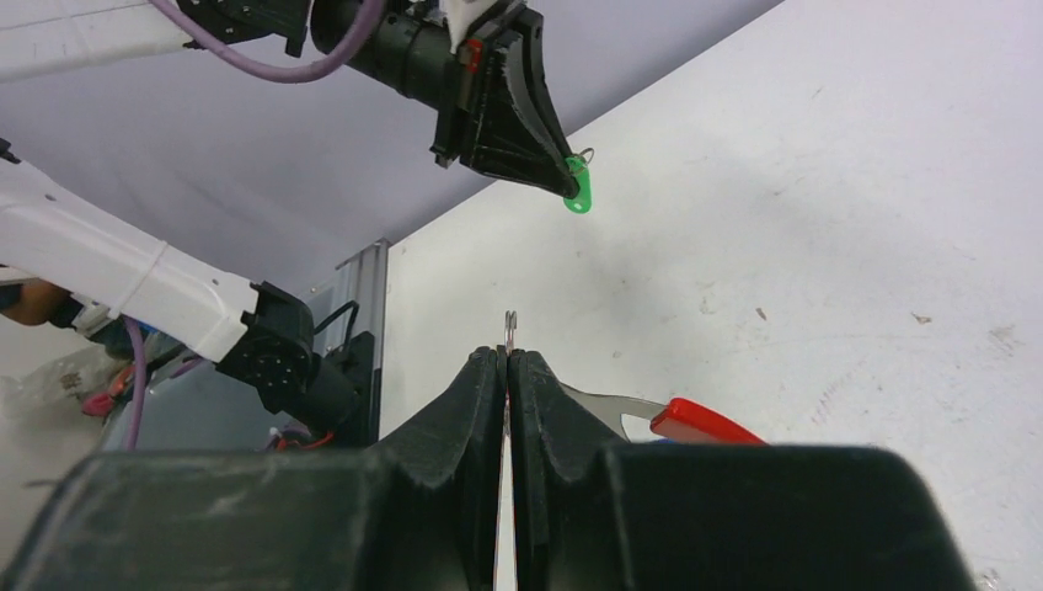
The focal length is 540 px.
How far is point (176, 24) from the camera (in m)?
0.309
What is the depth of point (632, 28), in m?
0.647
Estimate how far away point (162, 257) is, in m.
0.418
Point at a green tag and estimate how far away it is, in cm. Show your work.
Pixel: (581, 202)
Edges: (578, 156), (578, 213)
Apparent size = 213 - 156 = 57 px
True size ~ 4.3 cm
Depth = focal length * true size / apparent size = 540 * 4.3 / 57 = 40.7 cm
